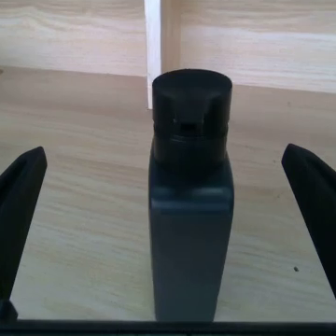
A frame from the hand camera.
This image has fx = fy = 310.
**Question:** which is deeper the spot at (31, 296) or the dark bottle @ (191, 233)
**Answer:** the spot at (31, 296)

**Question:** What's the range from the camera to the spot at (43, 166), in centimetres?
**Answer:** about 11.3 centimetres

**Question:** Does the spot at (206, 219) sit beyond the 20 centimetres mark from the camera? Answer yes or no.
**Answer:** no

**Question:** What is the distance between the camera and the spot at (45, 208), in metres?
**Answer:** about 0.248 metres

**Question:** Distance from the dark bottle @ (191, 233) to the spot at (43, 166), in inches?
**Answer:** about 2.5 inches

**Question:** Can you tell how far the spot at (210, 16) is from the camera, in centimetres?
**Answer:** about 39.0 centimetres

